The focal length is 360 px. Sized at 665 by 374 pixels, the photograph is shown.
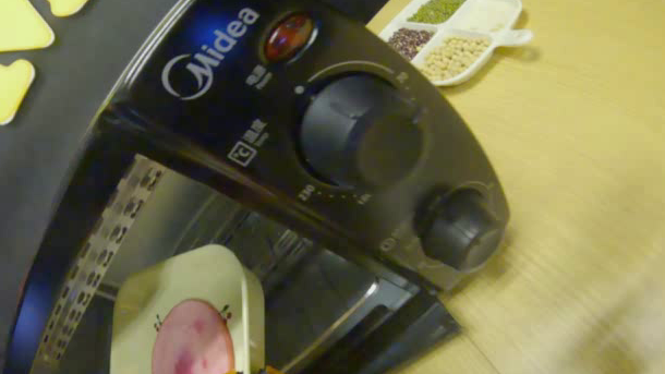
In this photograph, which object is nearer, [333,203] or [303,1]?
[303,1]

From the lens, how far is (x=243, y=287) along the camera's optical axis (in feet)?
0.475

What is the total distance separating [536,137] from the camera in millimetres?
202

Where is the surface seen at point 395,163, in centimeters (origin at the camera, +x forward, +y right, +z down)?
(10.0, 1.8, -0.8)

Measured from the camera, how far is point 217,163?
91 millimetres

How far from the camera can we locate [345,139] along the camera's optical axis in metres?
0.088

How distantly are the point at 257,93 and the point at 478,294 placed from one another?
0.551 feet

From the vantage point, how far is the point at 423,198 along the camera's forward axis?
0.129 meters

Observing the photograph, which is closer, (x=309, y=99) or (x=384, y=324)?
(x=309, y=99)

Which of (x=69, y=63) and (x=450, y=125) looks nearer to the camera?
(x=450, y=125)

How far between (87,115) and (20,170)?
155 mm

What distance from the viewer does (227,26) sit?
0.244 ft

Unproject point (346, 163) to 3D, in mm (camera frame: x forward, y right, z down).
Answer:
(92, 4, -7)

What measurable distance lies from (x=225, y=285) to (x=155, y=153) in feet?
0.314

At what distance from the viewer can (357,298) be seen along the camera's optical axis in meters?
0.172

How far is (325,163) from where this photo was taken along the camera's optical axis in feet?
0.314

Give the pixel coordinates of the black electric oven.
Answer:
(243, 120)

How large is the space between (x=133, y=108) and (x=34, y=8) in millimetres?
505
